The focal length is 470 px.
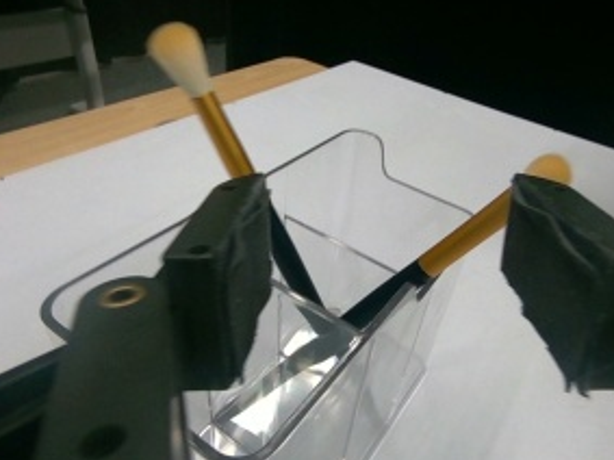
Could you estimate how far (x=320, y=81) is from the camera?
520mm

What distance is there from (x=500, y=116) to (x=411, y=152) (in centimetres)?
15.5

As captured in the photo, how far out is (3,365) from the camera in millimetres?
213

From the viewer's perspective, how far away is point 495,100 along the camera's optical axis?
88.0 centimetres

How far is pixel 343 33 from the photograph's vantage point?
43.30 inches

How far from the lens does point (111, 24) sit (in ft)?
7.04

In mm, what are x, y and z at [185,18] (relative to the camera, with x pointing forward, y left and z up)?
(2379, 590, 1041)

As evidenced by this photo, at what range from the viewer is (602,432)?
0.20 metres

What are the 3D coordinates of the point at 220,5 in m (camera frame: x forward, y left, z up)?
(2.479, 0.441, 1.159)

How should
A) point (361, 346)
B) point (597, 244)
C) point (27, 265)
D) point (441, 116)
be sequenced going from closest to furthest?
point (597, 244) < point (361, 346) < point (27, 265) < point (441, 116)

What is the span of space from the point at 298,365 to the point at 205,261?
63mm

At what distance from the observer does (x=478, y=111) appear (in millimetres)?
489

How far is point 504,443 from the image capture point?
0.19 metres

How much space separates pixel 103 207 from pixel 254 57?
3.869ft

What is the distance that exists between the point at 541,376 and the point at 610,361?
0.17 m

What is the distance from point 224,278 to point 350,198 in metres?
0.13

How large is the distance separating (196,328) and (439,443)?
0.15 meters

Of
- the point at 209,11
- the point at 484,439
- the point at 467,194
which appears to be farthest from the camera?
the point at 209,11

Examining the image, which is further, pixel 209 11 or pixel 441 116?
pixel 209 11

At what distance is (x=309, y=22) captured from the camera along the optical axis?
1.17 meters

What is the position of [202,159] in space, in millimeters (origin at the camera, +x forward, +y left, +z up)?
(361, 76, 53)

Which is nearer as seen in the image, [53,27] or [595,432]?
[595,432]

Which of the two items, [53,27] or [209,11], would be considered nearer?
[53,27]
